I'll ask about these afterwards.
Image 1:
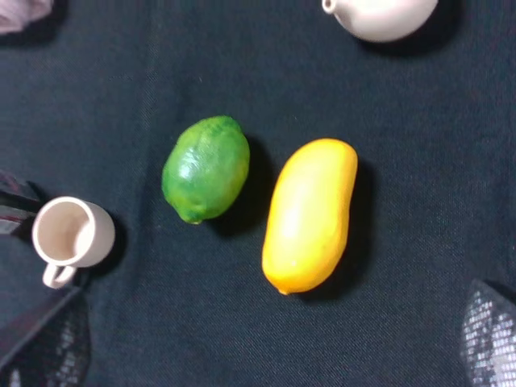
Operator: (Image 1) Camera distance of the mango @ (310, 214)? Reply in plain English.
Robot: Maybe 345 mm.
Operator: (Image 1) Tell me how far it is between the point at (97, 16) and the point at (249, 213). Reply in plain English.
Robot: Looks like 242 mm.
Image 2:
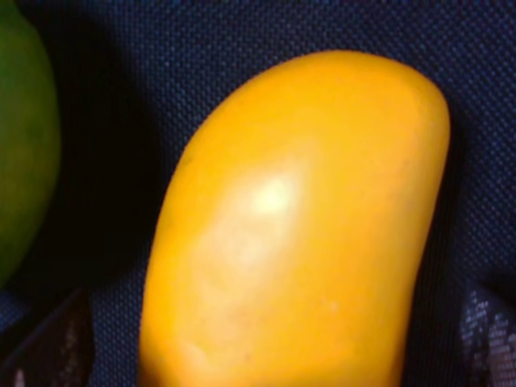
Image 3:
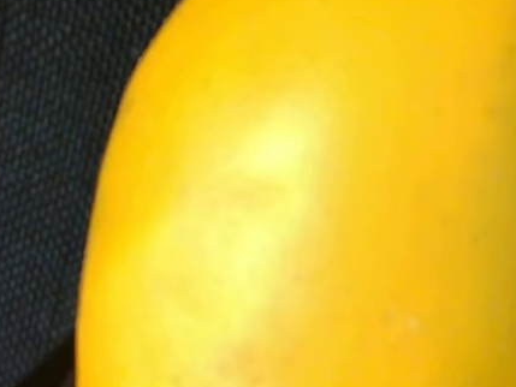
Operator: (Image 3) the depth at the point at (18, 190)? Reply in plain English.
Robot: About 133 mm.
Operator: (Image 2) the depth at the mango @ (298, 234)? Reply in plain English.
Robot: Roughly 90 mm.
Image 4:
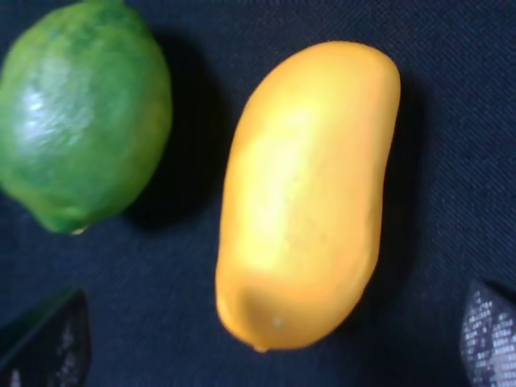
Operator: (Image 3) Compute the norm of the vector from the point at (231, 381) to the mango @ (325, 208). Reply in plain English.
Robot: About 19 mm apart.
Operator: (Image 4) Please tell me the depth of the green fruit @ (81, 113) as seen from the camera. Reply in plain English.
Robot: 172 mm, roughly.
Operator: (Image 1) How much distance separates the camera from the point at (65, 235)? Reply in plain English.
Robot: Around 429 mm.
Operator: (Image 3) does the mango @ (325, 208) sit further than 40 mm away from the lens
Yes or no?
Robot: yes
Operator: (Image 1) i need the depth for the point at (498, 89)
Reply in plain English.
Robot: That's 392 mm.
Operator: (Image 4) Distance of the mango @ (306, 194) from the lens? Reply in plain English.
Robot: 165 mm, roughly.
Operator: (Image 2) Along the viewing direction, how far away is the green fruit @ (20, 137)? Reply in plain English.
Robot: 109 mm.
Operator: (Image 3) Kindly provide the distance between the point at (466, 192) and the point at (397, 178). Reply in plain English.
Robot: roughly 7 mm
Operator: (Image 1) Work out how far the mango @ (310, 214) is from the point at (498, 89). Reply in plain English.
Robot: Around 187 mm, point to point.
